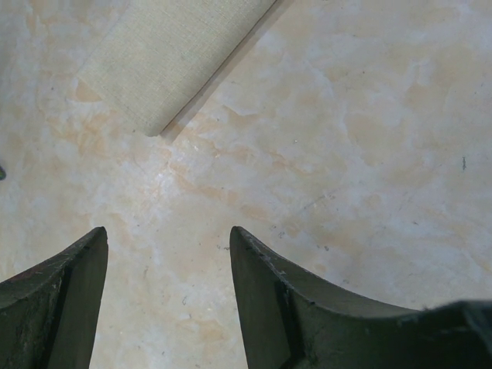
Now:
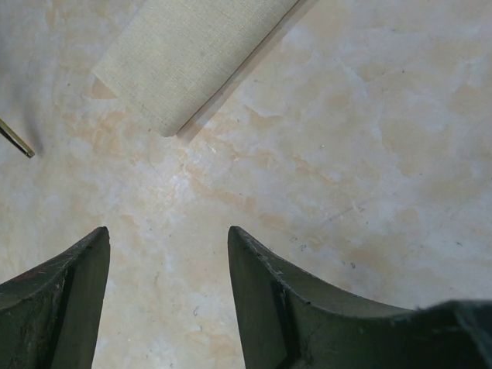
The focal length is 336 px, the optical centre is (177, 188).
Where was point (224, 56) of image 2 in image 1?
[203, 60]
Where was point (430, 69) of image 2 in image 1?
[386, 70]
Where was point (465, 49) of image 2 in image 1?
[414, 52]
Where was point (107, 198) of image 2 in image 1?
[94, 197]
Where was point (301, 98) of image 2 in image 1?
[275, 98]
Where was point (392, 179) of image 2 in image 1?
[358, 169]
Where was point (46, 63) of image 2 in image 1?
[28, 68]
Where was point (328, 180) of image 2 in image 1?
[302, 172]
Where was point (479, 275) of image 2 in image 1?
[433, 250]
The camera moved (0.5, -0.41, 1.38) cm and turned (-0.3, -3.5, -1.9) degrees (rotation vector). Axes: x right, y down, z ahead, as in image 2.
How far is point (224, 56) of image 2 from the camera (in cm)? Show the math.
Same point in image 1: (203, 60)
Lens distortion: small
Corrected for the turn = (203, 60) rotated by (0.3, 3.5, 1.9) degrees = (228, 58)
Shift in x = 228 − 224 = 4 px, too small to triangulate
Estimated depth ≈ 21.5 cm
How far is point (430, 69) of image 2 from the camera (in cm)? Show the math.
Same point in image 1: (386, 70)
Lens distortion: small
Corrected for the turn = (386, 70) rotated by (0.3, 3.5, 1.9) degrees = (420, 71)
Shift in x = 420 − 430 = -10 px
Pixels from centre = 420 − 177 = 243 px
Depth = (focal length × move right − pixels from centre × move ahead) ÷ shift = (336 × 0.5 − 243 × 1.38) ÷ (-10) = (168 − 335.34) ÷ (-10) = -167.34 ÷ (-10) = 16.7 cm
